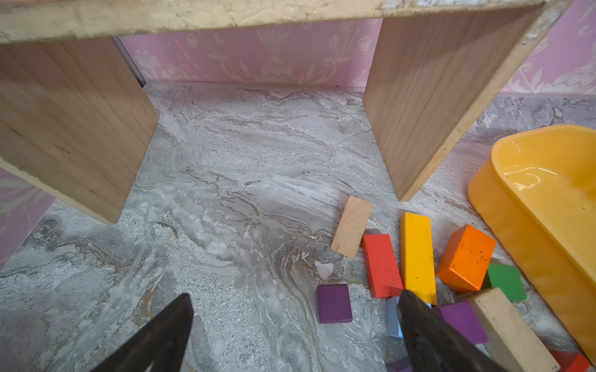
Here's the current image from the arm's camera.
If the image gets a direction arrow showing which way the green cube at 501,276 must move to reach the gripper, does it point right or left?
=> Left
Sweeping your eyes across the image from left to right, which do you reach first, the purple brick at 334,305 or the green cube at 501,276?
=> The purple brick
